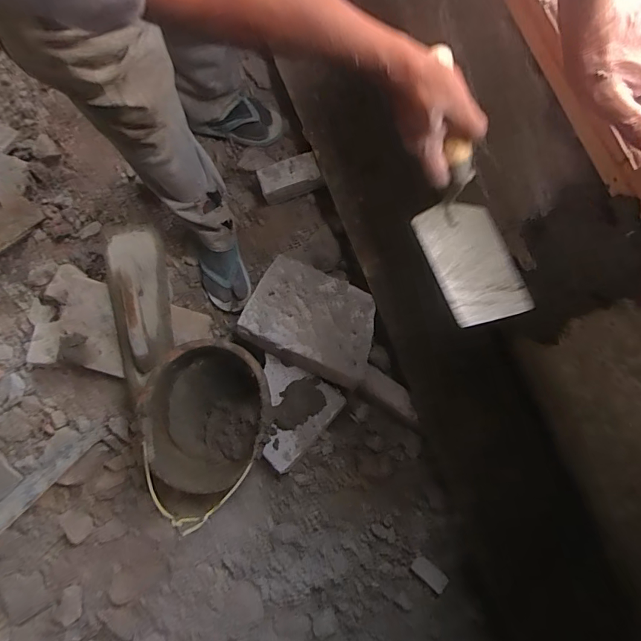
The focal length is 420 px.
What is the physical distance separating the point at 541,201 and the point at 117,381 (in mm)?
925

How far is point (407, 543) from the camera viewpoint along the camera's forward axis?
86.6 cm

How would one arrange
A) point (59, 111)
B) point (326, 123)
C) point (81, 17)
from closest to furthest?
1. point (81, 17)
2. point (326, 123)
3. point (59, 111)

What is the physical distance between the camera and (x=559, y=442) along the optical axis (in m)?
0.792

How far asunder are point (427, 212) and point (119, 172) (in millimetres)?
895

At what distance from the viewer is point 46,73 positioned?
514mm

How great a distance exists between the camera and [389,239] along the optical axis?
0.906 meters

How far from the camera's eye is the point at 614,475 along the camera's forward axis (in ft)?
2.140

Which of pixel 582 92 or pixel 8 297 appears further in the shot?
pixel 8 297

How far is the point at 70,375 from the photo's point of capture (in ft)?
3.220

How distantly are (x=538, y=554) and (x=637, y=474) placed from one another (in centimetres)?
28.9

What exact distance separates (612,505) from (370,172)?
75.5 cm

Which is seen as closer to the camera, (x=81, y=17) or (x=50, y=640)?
(x=81, y=17)

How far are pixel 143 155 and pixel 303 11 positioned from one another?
46.6 centimetres

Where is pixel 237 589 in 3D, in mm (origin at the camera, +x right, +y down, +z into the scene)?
(-172, 557, 873)

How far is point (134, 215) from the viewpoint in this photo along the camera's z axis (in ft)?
3.394

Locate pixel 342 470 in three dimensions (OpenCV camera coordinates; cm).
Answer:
(4.7, 31.7, 89.2)

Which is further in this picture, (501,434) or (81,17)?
(501,434)

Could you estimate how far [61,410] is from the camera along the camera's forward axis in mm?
961

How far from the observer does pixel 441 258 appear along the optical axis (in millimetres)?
436

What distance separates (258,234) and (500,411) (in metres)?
0.669

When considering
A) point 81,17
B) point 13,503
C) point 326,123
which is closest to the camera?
point 81,17

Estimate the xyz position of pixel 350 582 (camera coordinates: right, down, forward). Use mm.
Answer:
(63, 548, 885)
